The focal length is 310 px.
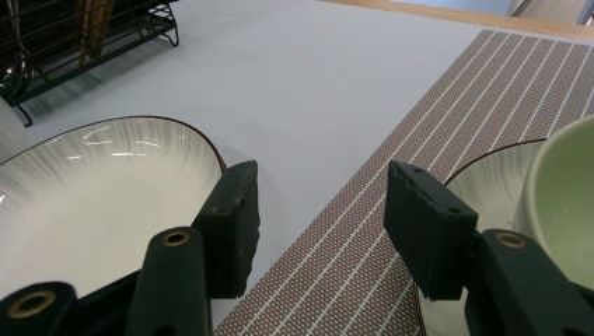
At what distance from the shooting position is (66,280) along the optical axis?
0.562 feet

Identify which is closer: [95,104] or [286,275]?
[286,275]

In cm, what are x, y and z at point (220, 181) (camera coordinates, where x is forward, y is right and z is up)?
(9.2, -2.3, -0.4)

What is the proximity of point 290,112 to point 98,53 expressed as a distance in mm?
236

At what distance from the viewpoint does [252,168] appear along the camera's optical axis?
0.106 metres

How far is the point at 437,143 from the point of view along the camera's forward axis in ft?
0.707

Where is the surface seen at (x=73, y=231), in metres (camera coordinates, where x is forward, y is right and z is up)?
(0.193, -0.142, -0.041)

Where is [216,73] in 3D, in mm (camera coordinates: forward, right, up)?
(328, -85, 102)

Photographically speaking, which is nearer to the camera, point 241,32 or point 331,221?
point 331,221

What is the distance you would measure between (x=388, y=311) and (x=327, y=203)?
0.071 meters

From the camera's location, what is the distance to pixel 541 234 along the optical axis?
7.5 cm

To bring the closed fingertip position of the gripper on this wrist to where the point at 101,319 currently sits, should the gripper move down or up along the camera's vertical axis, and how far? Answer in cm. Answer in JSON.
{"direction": "down", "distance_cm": 2.3}

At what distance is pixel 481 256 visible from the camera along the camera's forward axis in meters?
0.067

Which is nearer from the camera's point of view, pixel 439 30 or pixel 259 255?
pixel 259 255

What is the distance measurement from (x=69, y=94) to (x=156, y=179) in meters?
0.227

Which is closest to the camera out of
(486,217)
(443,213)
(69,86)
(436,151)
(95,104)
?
(443,213)

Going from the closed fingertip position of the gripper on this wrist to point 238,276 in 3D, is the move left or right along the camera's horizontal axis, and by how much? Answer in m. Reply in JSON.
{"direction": "left", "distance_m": 0.023}

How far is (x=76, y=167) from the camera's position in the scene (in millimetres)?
218

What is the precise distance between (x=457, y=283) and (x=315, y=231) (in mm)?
111

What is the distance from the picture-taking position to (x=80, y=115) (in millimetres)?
308

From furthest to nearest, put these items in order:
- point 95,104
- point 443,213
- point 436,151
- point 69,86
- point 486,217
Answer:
point 69,86 > point 95,104 > point 436,151 > point 486,217 > point 443,213

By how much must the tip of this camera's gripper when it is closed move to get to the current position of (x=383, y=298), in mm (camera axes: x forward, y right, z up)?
(39, 35, -57)

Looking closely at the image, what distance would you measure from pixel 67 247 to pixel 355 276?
0.174 metres

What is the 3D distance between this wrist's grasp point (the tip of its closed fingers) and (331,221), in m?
0.078

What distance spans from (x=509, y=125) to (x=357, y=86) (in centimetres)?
12.2

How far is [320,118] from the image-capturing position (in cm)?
25.3

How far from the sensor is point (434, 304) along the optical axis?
0.121 metres
